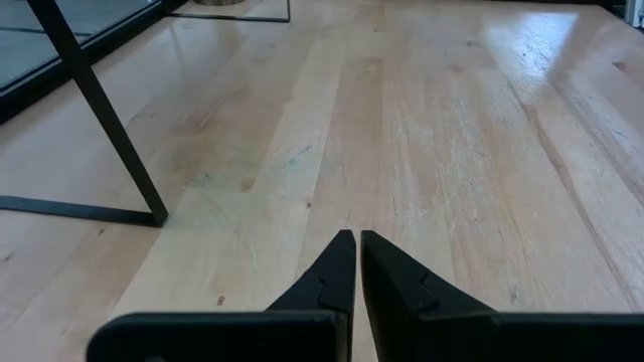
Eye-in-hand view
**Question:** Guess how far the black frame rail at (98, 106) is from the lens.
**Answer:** 6.3 inches

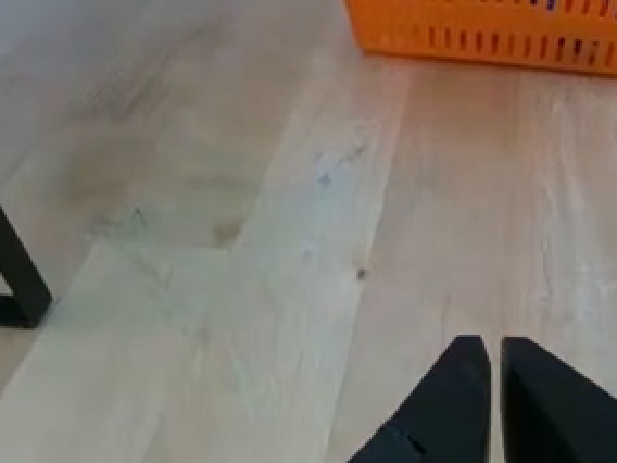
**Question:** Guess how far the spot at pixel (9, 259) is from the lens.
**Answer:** 8.7 inches

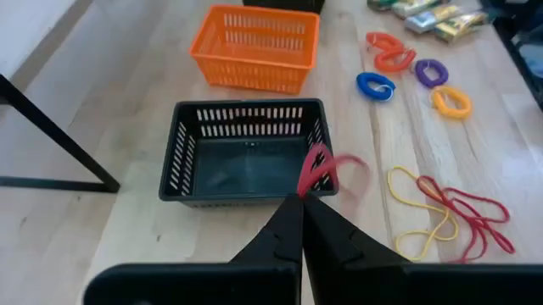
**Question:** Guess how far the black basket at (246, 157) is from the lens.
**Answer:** 12.5 inches

